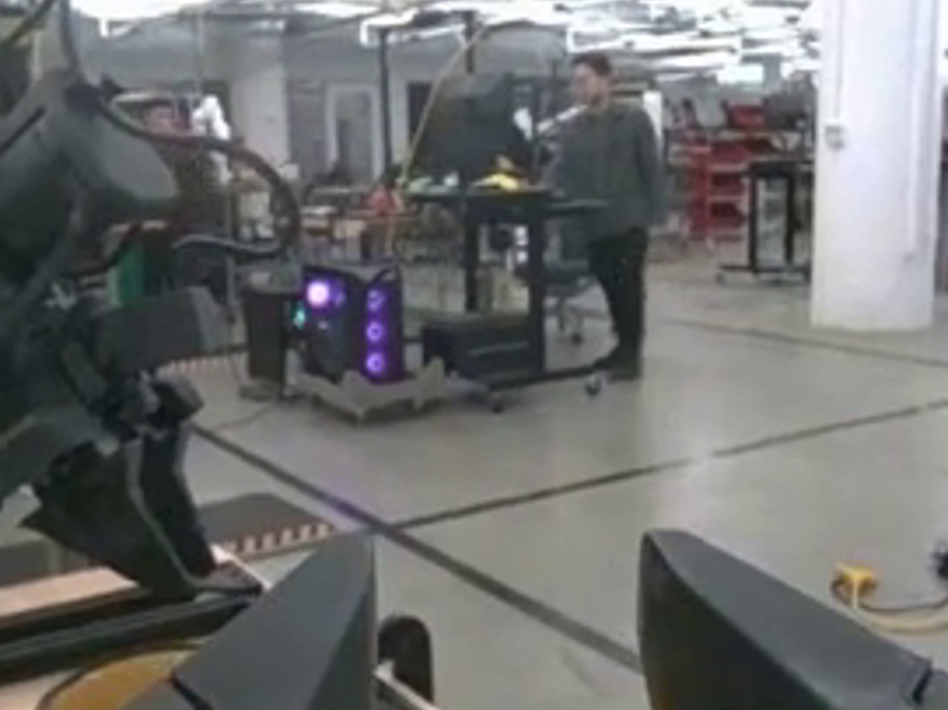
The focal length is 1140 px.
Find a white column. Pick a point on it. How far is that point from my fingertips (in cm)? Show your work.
Where the fingertips would meet: at (508, 570), depth: about 10.9 cm
White column: at (872, 85), depth: about 580.6 cm
Forward = object depth - fingertip depth = 580.6 - 10.9 = 569.7 cm
Right of the fingertips: about 242.3 cm
Down from the fingertips: about -151.3 cm
Straight-line distance = sqrt(forward^2 + right^2 + down^2) = sqrt(569.7^2 + 242.3^2 + (-151.3)^2) = 637.3 cm
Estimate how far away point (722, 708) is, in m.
0.085
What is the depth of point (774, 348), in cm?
620.7
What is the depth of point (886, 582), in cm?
322.9
